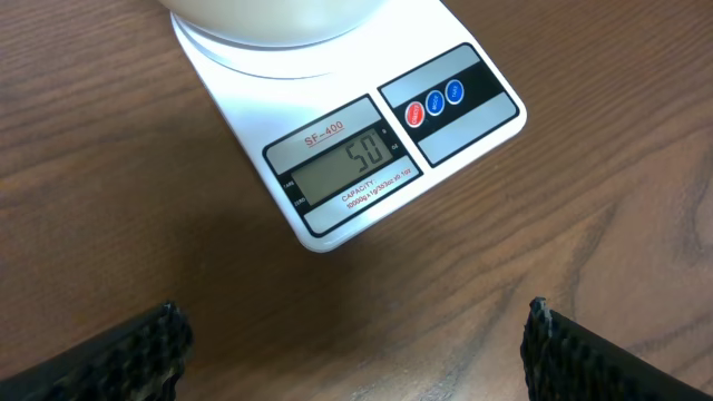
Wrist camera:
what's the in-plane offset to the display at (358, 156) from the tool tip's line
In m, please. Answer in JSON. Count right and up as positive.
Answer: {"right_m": 0.000, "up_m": 0.009}
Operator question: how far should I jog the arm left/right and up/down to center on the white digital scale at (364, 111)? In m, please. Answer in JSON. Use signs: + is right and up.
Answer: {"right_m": 0.004, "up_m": 0.029}
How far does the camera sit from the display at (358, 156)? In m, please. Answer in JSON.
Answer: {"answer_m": 0.191}
